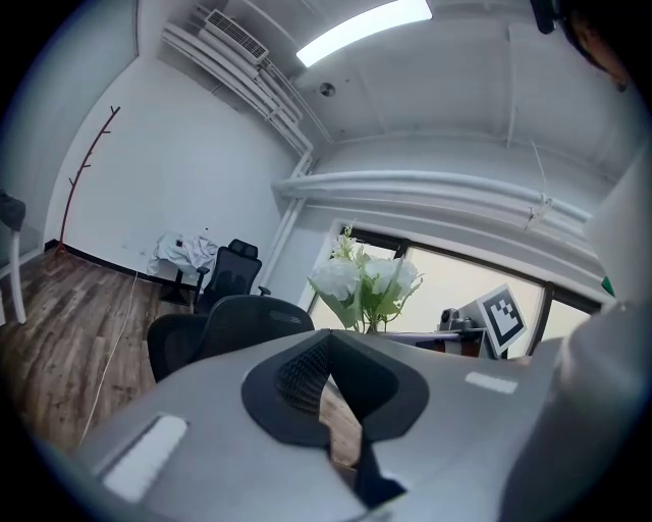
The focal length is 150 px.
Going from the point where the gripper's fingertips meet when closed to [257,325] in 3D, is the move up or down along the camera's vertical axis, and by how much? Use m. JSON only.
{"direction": "down", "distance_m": 0.119}

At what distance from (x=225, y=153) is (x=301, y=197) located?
1222 millimetres

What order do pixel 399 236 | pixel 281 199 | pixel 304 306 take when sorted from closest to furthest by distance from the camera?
pixel 399 236 < pixel 304 306 < pixel 281 199

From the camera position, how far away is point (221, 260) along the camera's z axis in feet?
4.756

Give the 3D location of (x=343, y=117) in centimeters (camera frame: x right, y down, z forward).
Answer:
(23.4, -204.7, 179.3)

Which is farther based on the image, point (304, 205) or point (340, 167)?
point (304, 205)

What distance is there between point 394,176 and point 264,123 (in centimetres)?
213.5

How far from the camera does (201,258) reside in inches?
52.55

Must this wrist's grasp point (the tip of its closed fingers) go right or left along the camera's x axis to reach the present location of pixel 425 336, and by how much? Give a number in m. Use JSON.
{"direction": "right", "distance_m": 0.096}

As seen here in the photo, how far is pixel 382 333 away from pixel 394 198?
57.45 inches

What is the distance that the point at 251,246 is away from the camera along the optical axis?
171.4cm

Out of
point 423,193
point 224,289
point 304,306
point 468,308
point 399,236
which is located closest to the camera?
point 468,308

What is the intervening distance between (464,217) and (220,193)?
2.767m

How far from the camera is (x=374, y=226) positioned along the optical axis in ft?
5.694

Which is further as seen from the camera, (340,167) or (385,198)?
(340,167)

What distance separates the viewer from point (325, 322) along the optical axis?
6.552 ft

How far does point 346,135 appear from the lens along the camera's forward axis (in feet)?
6.910

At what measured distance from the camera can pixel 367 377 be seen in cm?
6.7

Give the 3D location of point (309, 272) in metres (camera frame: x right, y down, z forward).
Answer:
(-0.243, 0.206, 1.971)

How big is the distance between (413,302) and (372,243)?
0.863m

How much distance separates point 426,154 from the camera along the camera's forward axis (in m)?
1.356

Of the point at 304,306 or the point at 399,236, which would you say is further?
the point at 304,306

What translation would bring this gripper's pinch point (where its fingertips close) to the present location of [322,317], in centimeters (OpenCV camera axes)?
(-8.4, 79.2, 193.6)

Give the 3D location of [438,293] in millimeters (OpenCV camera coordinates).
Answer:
(1159, 381, 1385)

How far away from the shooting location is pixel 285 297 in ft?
6.792

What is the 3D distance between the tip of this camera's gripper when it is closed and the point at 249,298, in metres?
0.295

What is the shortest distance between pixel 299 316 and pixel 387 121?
97.17 inches
